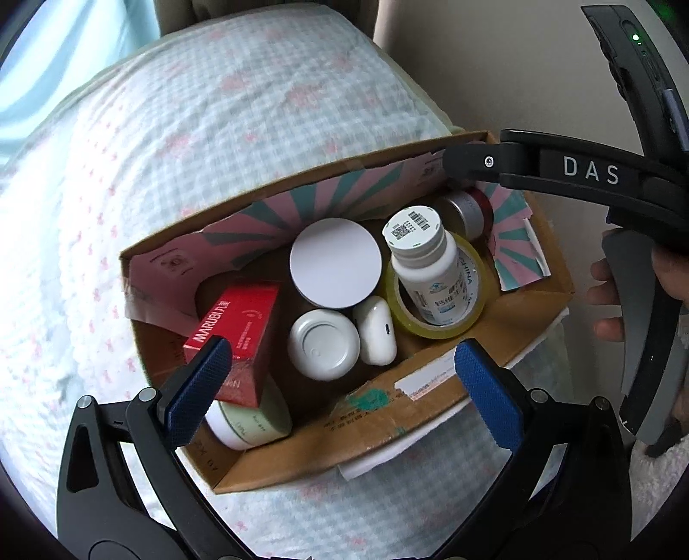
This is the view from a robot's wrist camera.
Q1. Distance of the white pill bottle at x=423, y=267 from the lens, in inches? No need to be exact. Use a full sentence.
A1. The white pill bottle at x=423, y=267 has a depth from the camera of 7 in.

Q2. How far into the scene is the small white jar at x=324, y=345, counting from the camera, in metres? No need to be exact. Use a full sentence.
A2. Relative to the camera, the small white jar at x=324, y=345 sits at a depth of 0.19 m.

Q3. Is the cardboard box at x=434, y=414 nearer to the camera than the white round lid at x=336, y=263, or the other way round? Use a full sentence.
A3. The nearer to the camera, of the white round lid at x=336, y=263 and the cardboard box at x=434, y=414, is the cardboard box.

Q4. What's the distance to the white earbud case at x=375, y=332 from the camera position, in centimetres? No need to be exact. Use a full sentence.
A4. In this image, the depth of the white earbud case at x=375, y=332 is roughly 20 cm.

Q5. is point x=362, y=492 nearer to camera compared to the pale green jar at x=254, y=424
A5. no

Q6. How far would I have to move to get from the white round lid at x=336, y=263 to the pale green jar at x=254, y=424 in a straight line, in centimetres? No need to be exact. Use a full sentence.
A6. The direct distance between the white round lid at x=336, y=263 and the pale green jar at x=254, y=424 works out to 13 cm.

